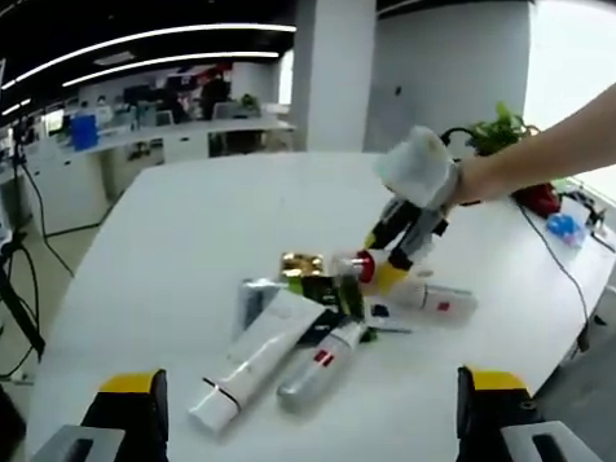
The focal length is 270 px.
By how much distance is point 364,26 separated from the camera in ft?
7.49

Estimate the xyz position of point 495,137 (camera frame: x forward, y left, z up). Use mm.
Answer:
(852, -730, 384)

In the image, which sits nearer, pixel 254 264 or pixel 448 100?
pixel 254 264

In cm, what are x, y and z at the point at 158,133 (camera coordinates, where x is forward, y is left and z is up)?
(218.3, 138.4, 93.8)

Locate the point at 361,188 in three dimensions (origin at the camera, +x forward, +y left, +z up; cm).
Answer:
(77.5, -15.4, 12.4)

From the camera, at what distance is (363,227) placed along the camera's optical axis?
0.54 meters

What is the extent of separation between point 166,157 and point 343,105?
1.85m

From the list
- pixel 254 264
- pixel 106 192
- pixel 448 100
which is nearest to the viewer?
pixel 254 264

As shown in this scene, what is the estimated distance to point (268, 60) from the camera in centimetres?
503.2

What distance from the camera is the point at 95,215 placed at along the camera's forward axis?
1.98m

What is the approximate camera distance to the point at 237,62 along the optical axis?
484.2 centimetres

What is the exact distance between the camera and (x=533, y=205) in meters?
0.79

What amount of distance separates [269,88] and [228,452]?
20.333ft

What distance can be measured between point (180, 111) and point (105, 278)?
4082 millimetres

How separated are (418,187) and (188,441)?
323 mm

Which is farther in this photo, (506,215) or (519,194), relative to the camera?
(519,194)

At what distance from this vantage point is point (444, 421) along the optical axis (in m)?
0.19

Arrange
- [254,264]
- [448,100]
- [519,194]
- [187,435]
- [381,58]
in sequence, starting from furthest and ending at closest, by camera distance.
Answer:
[381,58] → [448,100] → [519,194] → [254,264] → [187,435]

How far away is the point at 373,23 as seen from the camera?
2.29 meters

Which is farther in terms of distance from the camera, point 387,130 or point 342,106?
point 387,130

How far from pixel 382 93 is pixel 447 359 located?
3.62 m

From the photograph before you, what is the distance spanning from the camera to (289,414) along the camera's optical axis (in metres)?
0.20

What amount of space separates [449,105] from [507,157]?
9.180 ft
